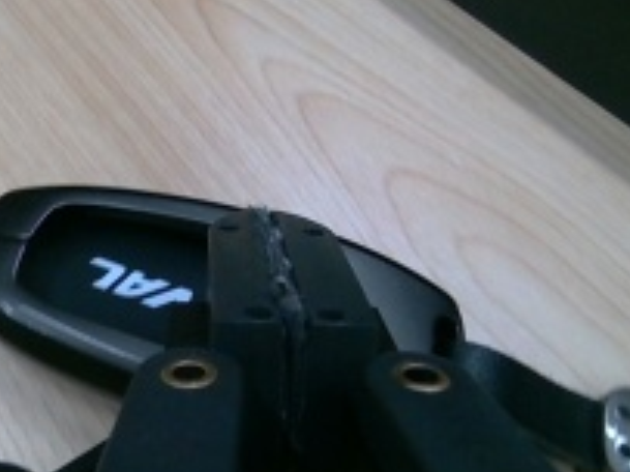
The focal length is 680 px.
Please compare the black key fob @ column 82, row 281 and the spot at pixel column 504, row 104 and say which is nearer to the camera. The black key fob @ column 82, row 281.
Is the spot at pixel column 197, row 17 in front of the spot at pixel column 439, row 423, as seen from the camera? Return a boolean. False
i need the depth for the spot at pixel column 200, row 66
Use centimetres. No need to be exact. 17 cm.
